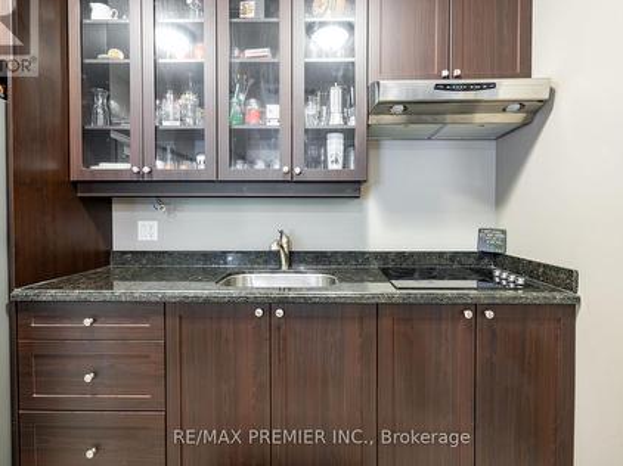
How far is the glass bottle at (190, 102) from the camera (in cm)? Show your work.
Endpoints: (188, 77), (193, 127)
Physical span ≈ 23.6 cm
Span in the image = sqrt((193 - 188)^2 + (127 - 77)^2) = 50 px
Focal length ≈ 330 px
Distance = focal length * physical span / span in the image = 330 * 23.6 / 50 = 155.8 cm
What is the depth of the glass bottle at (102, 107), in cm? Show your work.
Endpoints: (101, 88), (101, 126)
Physical span ≈ 18.4 cm
Span in the image = 126 - 88 = 38 px
Distance = focal length * physical span / span in the image = 330 * 18.4 / 38 = 159.8 cm
